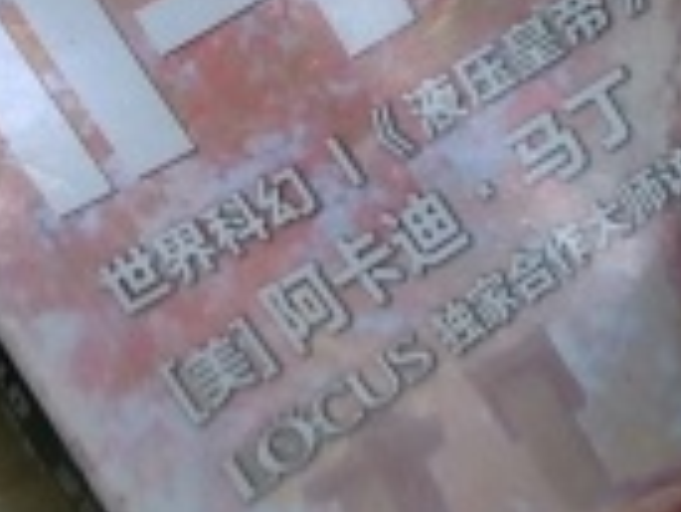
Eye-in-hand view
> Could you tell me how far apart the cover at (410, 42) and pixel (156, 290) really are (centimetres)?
3.4
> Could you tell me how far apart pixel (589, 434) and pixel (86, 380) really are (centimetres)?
4.4
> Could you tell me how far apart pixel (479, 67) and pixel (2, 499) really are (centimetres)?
5.9
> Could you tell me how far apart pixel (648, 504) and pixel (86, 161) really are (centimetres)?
5.7
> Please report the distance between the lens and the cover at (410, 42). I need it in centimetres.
10.1
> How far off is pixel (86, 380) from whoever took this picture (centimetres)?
8.5
